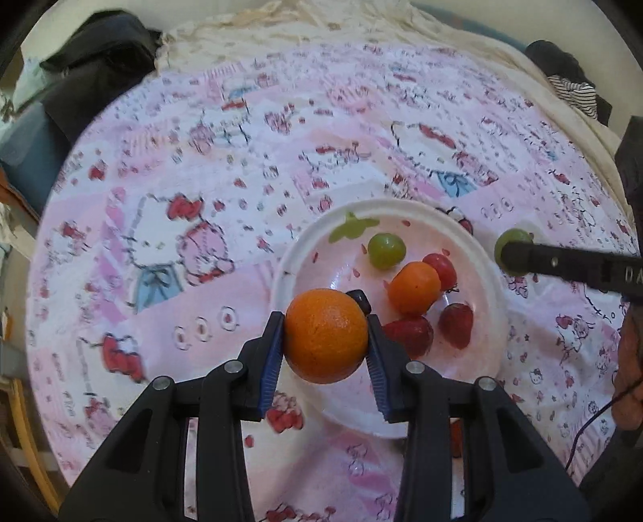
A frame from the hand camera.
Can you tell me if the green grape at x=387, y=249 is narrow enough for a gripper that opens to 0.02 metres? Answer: no
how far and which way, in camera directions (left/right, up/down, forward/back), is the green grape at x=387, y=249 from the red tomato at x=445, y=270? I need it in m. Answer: 0.051 left, 0.018 up, 0.006 forward
